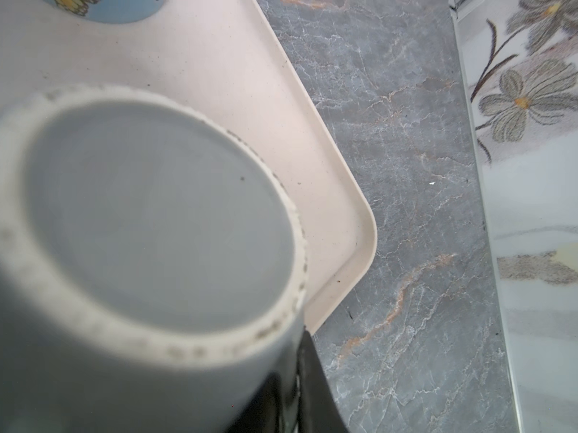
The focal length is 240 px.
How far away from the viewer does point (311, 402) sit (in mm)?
65

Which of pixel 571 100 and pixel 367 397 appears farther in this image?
pixel 571 100

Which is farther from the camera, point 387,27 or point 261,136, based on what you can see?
point 387,27

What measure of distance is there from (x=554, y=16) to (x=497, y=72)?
2.92 inches

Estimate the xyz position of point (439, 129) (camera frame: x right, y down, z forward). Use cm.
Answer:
(17.5, -9.5, 28.4)

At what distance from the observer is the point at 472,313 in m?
0.255

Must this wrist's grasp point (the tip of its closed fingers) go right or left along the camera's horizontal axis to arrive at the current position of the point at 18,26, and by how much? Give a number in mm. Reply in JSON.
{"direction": "left", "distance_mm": 136}

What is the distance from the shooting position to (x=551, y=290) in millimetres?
322

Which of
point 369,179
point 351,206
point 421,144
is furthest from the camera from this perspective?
point 421,144

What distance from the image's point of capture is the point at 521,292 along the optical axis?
1.122 feet

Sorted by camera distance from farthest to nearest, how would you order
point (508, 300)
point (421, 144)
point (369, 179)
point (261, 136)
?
point (508, 300) > point (421, 144) > point (369, 179) > point (261, 136)

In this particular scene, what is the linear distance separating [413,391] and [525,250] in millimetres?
283

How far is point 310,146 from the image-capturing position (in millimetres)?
189

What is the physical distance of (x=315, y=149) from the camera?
190mm

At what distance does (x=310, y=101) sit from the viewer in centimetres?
18.3

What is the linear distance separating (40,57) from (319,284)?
0.650 ft

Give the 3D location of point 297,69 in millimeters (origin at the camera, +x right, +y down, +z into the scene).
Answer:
(7, -113, 199)

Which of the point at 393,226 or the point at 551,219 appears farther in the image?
the point at 551,219

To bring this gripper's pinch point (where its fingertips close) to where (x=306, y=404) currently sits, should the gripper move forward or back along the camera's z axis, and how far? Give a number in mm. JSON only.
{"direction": "back", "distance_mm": 31}

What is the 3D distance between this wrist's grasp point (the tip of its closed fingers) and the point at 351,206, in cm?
12.6

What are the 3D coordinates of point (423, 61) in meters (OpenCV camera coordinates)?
(0.161, -0.174, 0.291)

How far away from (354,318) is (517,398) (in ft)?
0.761

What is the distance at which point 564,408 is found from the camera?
309mm

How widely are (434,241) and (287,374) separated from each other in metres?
0.222

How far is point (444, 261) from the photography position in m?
0.248

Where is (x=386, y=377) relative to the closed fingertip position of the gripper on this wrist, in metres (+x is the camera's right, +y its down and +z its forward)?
(0.076, 0.067, 0.096)

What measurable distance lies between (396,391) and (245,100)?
234 mm
